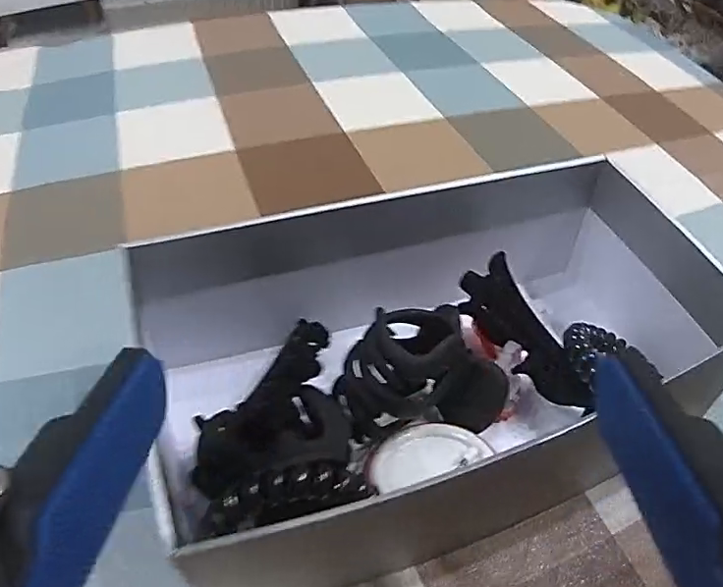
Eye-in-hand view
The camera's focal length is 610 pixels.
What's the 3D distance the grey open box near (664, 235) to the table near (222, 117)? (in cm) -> around 25.7 cm
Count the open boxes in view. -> There is one open box.
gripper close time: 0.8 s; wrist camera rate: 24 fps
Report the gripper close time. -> 0.8 s
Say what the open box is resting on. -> The open box is resting on a table covered with a checked cloth.
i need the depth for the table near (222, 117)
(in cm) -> around 34.5 cm
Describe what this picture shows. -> Two blue-padded gripper fingers frame an open grey box holding black hair clips, coiled black bands and a round white item, on a checked tablecloth outdoors.
